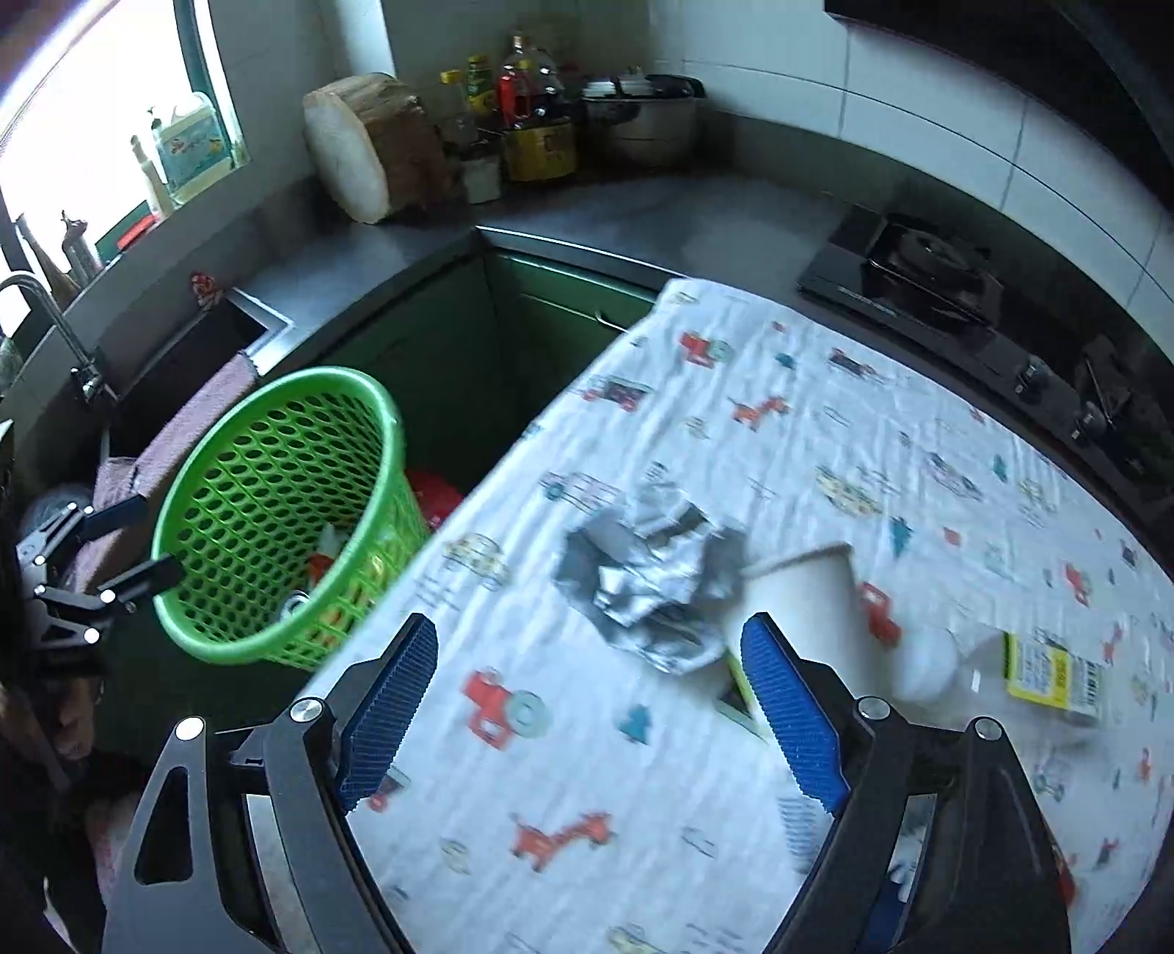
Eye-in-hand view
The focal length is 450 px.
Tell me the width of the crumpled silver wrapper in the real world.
2.9 inches
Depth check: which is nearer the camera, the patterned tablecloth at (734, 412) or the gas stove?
the patterned tablecloth
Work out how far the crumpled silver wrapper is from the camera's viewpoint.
7.2 inches
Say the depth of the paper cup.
6.2 inches
